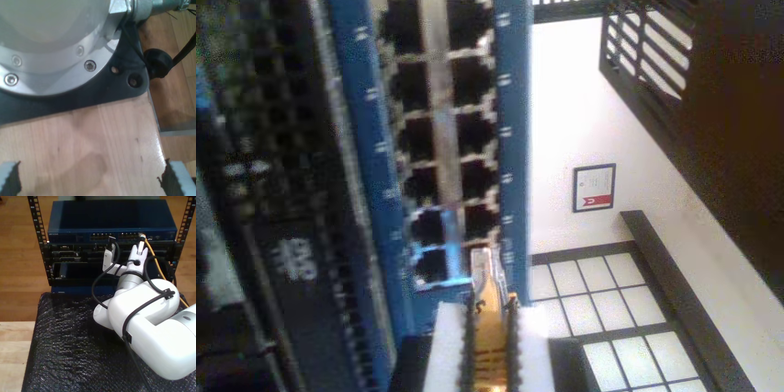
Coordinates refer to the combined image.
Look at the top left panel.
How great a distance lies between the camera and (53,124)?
0.608ft

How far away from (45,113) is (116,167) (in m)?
0.07

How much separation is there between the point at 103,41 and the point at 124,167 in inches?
3.75

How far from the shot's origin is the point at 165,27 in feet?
3.94

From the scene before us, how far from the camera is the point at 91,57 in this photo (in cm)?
18.0

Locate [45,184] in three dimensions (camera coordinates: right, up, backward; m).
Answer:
(-0.037, -0.061, -0.178)

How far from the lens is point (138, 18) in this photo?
17.3cm

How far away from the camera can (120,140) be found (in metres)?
0.19

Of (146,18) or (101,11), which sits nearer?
(101,11)

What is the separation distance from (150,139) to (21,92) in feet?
0.34

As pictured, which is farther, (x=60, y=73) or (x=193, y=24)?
(x=193, y=24)

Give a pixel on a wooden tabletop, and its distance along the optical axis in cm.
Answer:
(101, 138), 19.0 cm

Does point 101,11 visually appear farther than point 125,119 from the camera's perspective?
No

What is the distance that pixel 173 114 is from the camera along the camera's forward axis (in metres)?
1.11

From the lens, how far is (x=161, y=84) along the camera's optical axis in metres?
1.12

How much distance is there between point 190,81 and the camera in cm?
114.8

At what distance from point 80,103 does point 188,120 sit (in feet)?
3.36

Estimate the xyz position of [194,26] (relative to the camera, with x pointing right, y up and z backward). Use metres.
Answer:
(0.468, 0.350, -1.225)
